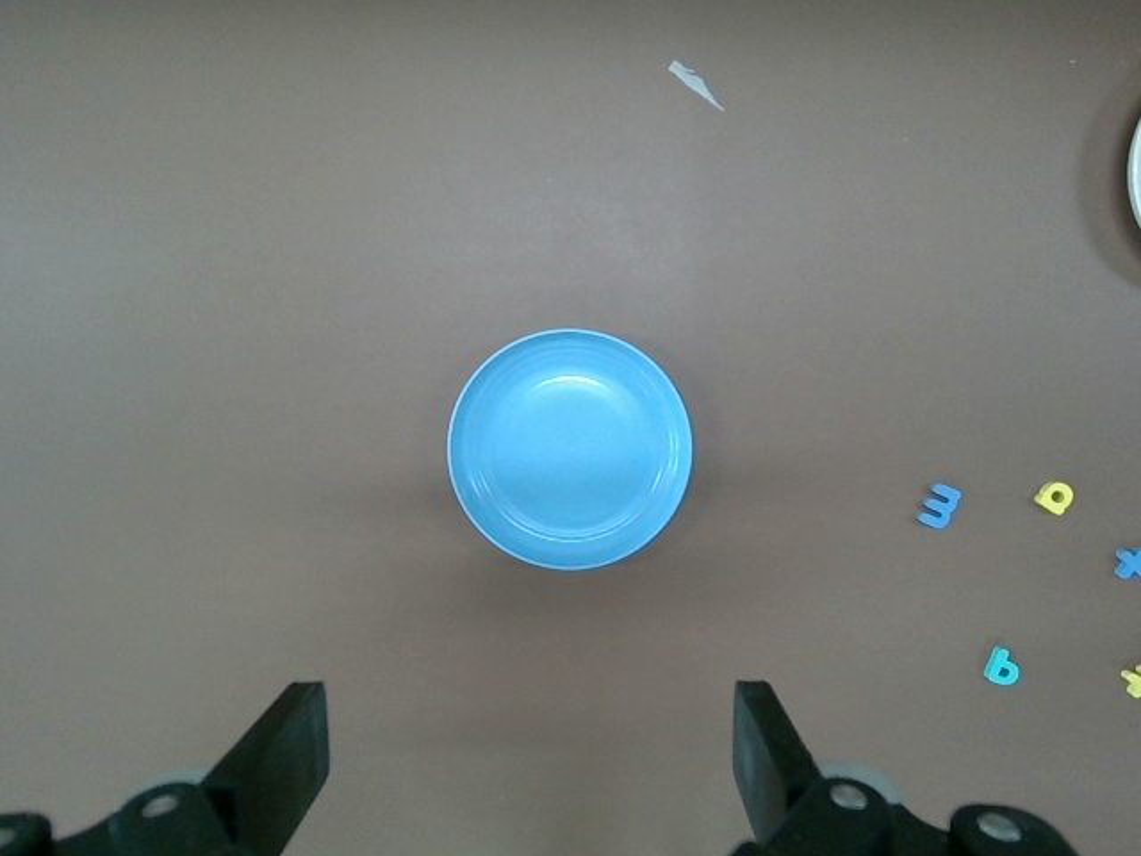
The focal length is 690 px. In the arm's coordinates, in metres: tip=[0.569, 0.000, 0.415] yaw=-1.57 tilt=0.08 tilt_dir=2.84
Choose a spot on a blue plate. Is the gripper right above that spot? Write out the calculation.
Blue plate: pixel (567, 452)
Spot straight below the gripper: (576, 426)
Offset right in the image ≈ -0.008 m
Offset up in the image ≈ -0.022 m
Image right, in the arm's axes = (cos(yaw), sin(yaw)) = (cos(-1.57), sin(-1.57)) = (0.001, -1.000)
Image up, in the arm's axes = (-sin(yaw), cos(yaw)) = (1.000, 0.001)
Move = offset right × image right + offset up × image up = -0.008 × (0.001, -1.000) + (-0.022) × (1.000, 0.001) = (-0.022, 0.008) m
Goal = tip + move = (0.569, 0.000) + (-0.022, 0.008) = (0.547, 0.008) m
Distance to move = √((-0.022)² + 0.008²) = 0.023 m
Lined up (within 0.02 m)? 0.023 ≥ 0.02, so no
